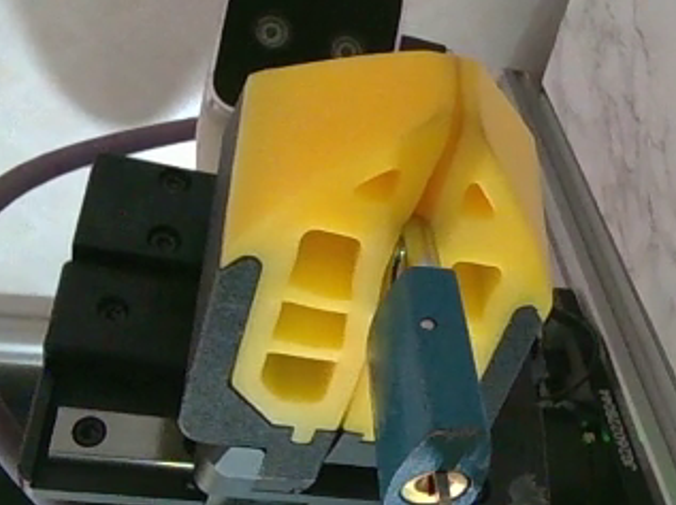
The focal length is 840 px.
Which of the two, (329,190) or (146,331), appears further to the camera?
(146,331)

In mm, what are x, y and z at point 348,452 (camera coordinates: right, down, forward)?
(2, 35, 149)

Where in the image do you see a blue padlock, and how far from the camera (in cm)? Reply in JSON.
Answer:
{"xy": [429, 382], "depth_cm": 9.6}

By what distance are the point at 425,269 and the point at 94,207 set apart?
3.61 inches

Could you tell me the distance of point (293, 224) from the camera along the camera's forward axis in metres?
0.116

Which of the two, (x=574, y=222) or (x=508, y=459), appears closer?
(x=508, y=459)

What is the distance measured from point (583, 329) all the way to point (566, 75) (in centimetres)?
15.5

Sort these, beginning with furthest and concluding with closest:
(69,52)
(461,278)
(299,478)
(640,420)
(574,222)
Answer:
(69,52) > (574,222) > (640,420) > (299,478) > (461,278)

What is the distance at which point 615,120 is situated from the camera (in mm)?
398

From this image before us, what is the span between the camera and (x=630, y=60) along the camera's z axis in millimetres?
387

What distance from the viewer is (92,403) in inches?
6.56

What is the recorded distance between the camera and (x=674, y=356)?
324mm

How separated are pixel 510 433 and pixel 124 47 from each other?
472 mm

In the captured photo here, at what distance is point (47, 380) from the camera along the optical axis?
0.167 metres

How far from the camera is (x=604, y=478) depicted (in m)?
0.352

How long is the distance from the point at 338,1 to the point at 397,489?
13.3cm

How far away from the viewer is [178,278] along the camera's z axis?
0.176 meters

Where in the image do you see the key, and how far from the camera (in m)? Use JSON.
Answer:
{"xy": [448, 493], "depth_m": 0.097}

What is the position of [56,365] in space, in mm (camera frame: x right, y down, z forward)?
(-53, 21, 168)
